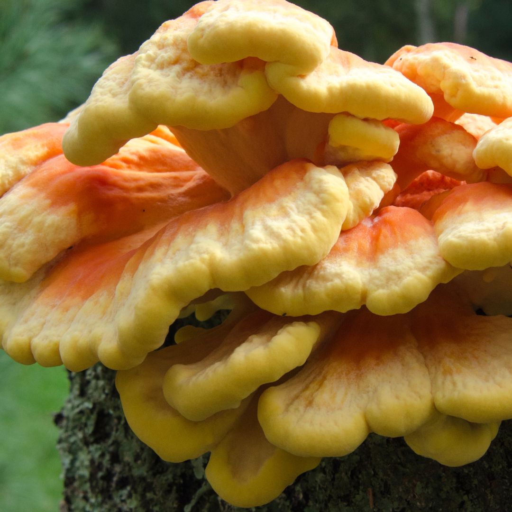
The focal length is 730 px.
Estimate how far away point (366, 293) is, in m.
0.42
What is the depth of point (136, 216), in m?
0.55
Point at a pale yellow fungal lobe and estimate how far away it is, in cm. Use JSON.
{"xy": [232, 247], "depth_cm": 42.4}
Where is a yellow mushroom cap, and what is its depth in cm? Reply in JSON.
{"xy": [365, 270], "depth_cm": 42.5}
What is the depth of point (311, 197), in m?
0.43
